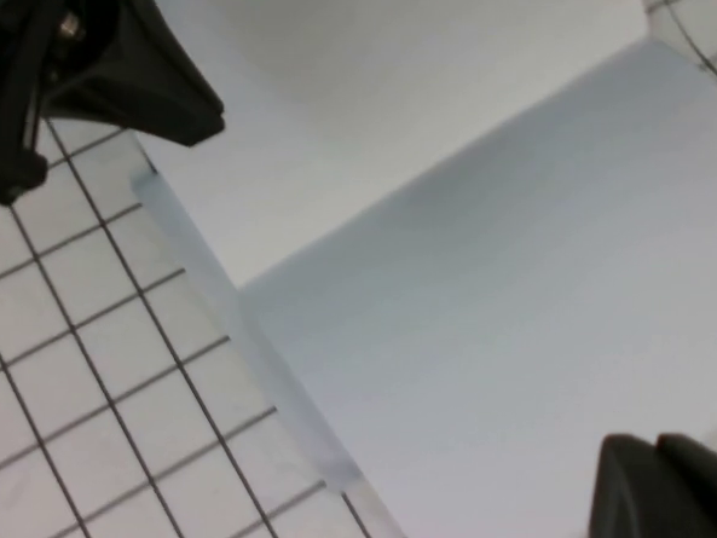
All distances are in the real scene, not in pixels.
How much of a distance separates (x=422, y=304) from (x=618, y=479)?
302mm

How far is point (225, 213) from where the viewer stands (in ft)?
1.361

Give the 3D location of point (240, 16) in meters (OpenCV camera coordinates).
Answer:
(-0.070, -0.150, 0.443)

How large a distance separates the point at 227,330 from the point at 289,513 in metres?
0.103

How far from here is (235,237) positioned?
1.353 ft

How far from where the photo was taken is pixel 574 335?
40.0cm

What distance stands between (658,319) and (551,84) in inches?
5.97

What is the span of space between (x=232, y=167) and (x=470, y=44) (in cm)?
15.7

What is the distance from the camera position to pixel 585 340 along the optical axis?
399 millimetres

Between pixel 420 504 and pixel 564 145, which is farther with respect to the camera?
pixel 564 145

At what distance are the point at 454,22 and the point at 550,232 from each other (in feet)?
0.451

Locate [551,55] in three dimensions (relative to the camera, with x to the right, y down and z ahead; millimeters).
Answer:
(115, -127, 443)

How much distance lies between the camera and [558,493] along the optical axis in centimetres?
37.8

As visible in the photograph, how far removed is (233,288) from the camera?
409 millimetres

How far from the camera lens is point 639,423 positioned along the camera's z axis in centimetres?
38.8

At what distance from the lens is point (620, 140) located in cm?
43.2

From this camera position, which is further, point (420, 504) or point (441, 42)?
point (441, 42)

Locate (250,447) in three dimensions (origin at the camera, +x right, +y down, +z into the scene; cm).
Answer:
(-5.7, 9.5, 38.7)

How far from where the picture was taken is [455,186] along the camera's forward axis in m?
0.426

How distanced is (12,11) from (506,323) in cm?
28.0
